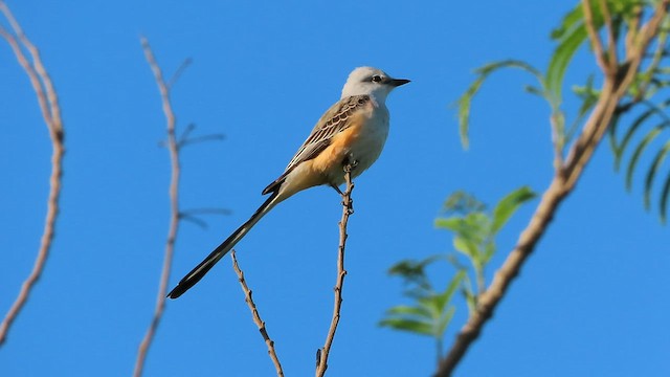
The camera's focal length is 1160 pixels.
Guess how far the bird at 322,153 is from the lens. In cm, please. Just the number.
86
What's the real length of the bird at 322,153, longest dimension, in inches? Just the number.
9
